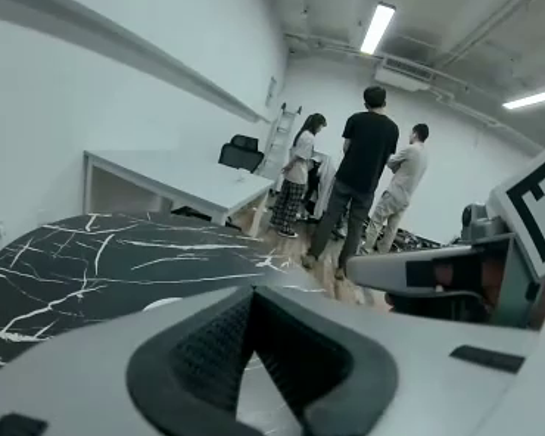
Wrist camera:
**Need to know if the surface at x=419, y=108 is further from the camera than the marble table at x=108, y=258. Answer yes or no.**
yes

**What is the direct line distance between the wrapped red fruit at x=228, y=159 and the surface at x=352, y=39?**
No wrapped red fruit in view, so I can't say.

